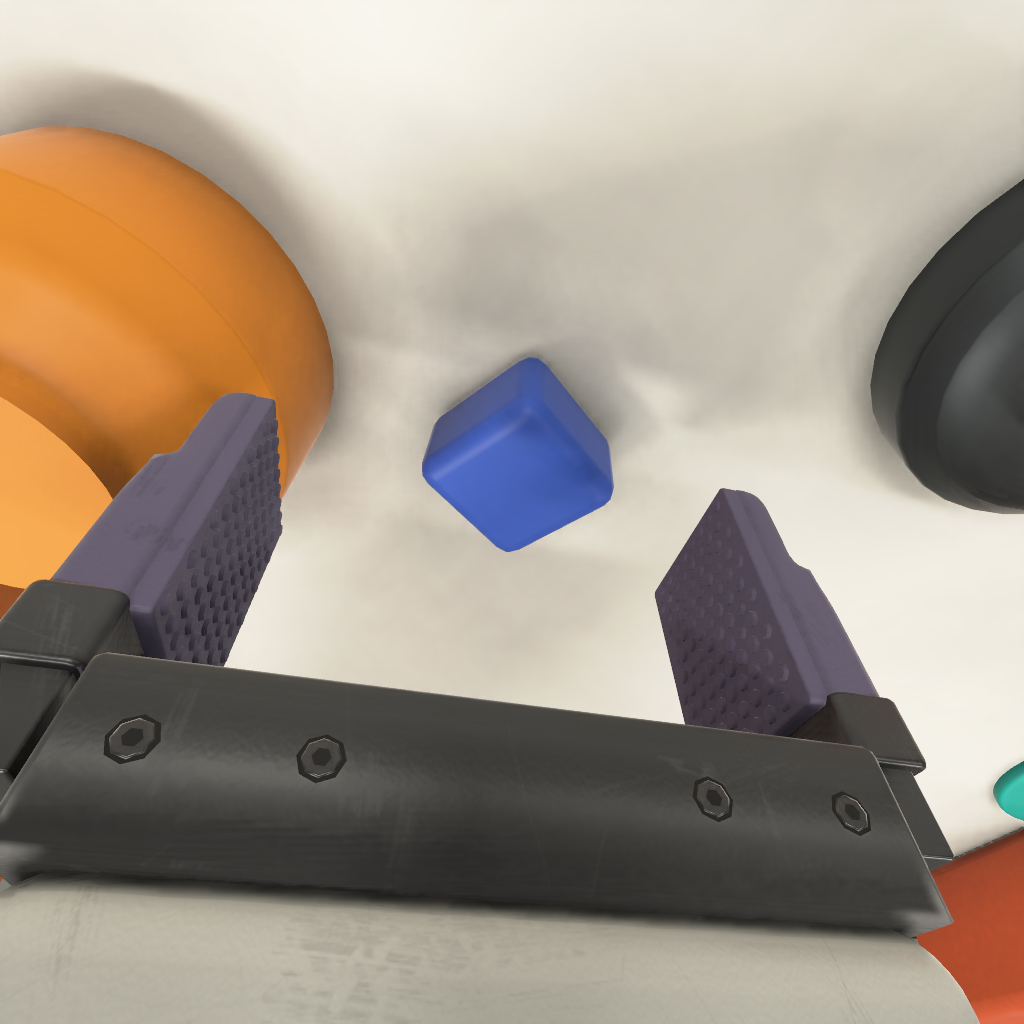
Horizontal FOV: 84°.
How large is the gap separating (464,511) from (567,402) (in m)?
0.044

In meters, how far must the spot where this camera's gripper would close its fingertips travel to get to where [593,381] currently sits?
0.066

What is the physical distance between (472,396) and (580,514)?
48mm

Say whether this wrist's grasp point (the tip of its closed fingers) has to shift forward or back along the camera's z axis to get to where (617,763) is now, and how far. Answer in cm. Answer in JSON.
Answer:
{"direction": "back", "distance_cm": 6.6}

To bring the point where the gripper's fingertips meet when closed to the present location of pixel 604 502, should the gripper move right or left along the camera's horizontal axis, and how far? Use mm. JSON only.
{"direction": "right", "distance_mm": 31}

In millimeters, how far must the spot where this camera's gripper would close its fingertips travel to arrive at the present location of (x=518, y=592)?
116

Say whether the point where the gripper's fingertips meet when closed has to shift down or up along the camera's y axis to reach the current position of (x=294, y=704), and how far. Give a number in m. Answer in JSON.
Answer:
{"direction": "down", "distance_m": 0.021}

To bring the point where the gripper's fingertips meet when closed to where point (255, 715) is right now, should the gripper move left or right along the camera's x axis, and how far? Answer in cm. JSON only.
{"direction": "left", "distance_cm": 2.2}

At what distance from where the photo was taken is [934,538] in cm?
20.7

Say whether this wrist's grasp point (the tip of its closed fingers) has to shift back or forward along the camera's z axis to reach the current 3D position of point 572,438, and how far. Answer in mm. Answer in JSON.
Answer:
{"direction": "forward", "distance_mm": 25}

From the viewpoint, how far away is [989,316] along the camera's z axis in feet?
0.432

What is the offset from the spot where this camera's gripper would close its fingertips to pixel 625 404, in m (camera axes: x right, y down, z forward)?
(0.040, -0.033, 0.048)

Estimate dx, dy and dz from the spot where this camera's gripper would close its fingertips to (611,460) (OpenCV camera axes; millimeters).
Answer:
(38, -17, 62)

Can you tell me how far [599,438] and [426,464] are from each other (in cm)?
5.4

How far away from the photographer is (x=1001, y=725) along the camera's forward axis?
28.2cm

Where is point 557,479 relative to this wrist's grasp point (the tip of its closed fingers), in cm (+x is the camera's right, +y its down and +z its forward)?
(1.7, -0.9, 2.9)

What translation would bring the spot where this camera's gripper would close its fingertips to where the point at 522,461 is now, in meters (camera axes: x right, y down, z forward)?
(0.007, -0.013, 0.026)

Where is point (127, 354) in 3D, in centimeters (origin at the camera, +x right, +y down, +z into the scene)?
(-7.7, -3.2, 11.5)

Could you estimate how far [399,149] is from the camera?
0.138m

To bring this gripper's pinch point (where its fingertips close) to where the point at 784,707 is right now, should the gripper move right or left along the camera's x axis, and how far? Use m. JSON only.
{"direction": "right", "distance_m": 0.049}
